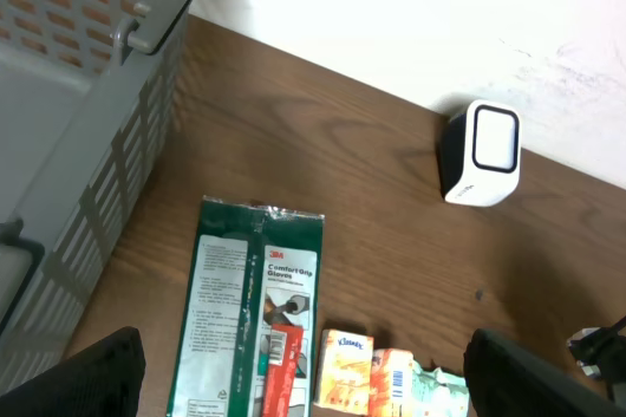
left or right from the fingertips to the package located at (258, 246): left
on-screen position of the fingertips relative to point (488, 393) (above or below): above
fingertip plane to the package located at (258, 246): 12 inches
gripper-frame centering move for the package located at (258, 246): left by 2 inches, down by 6 inches
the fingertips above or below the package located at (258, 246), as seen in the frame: below
